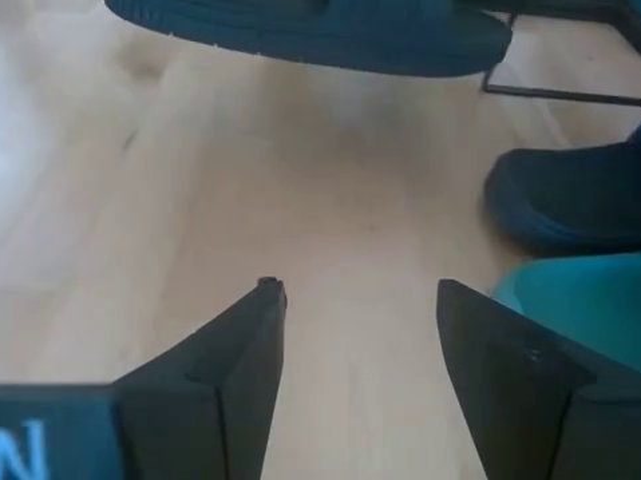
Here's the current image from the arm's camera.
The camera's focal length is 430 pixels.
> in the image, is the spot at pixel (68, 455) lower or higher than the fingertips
Lower.
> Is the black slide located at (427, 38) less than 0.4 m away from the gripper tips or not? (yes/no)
Yes.
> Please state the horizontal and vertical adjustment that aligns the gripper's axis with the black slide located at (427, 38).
Right: 0.050 m; up: 0.076 m.
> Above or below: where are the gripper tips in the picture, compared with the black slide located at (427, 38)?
Below.
